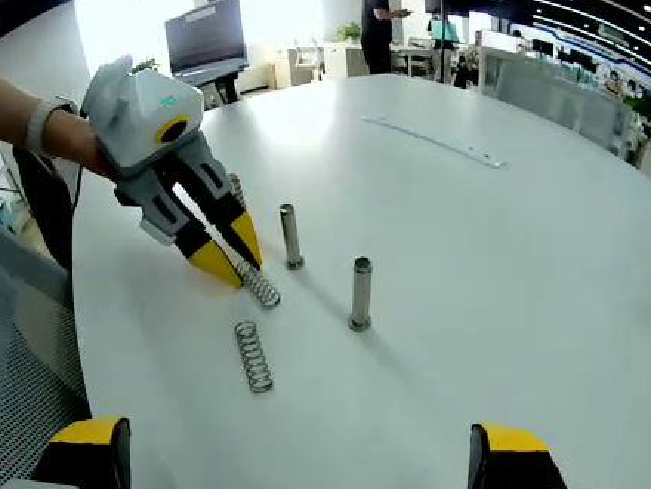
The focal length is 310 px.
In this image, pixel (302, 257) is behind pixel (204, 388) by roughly 3.9 inches.
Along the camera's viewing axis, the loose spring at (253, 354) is 7.8 inches out.
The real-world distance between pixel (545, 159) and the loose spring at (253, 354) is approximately 23.6 inches.
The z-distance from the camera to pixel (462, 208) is 13.3 inches.
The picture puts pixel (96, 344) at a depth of 8.1 inches.
